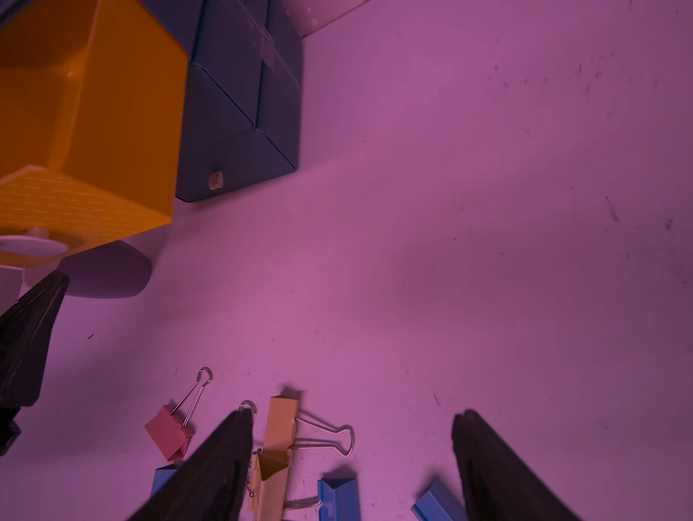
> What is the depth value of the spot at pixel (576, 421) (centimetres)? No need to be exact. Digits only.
20
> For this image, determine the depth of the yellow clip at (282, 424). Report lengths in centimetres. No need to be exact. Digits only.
26
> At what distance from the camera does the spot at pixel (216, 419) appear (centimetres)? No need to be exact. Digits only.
31
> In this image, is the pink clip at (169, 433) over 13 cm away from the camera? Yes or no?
Yes
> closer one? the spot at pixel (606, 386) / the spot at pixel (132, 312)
spot at pixel (606, 386)
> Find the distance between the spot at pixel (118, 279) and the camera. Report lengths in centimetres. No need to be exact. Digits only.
38
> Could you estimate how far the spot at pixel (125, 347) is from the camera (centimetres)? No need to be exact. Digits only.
39
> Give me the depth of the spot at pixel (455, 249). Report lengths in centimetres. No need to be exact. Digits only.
26
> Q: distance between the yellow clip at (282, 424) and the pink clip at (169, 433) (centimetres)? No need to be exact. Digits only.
14
